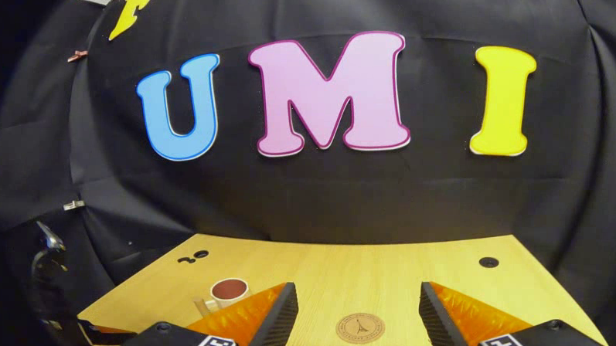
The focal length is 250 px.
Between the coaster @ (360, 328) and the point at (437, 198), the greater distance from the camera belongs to the point at (437, 198).
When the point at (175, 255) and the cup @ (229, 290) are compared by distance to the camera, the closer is the cup @ (229, 290).
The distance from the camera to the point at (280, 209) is 26.7 inches.
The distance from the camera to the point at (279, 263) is 23.9 inches.
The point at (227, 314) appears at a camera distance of 4.3 inches.
